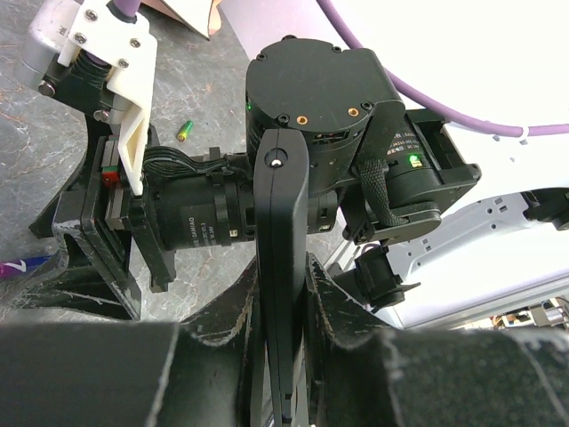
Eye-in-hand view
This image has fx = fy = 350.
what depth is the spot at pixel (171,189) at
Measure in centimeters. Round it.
Depth: 19 cm.

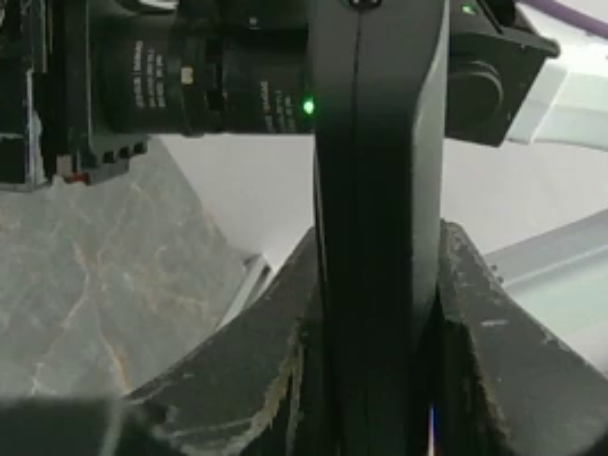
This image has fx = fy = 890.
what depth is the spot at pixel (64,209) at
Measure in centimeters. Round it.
Depth: 60 cm.

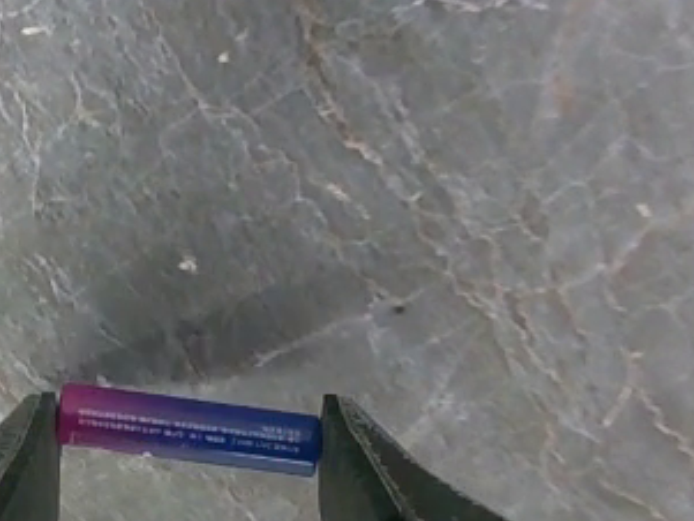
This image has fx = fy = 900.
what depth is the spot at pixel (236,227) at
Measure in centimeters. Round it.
Depth: 15 cm.

